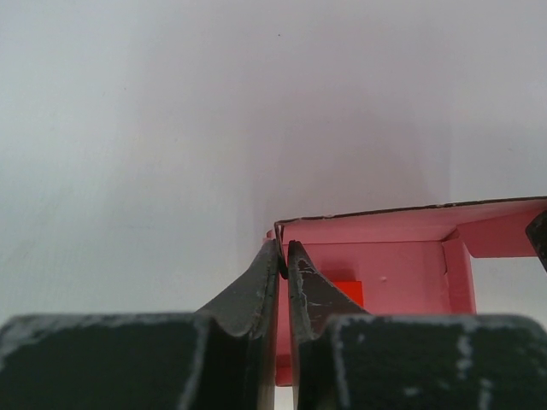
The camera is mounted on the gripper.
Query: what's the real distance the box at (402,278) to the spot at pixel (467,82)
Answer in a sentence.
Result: It comes to 16.2 cm.
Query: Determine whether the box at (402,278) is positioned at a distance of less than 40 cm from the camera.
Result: Yes.
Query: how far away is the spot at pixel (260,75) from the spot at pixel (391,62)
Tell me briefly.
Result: Straight line: 10.1 cm.
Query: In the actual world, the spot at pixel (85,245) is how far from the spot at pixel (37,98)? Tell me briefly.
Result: ~10.9 cm
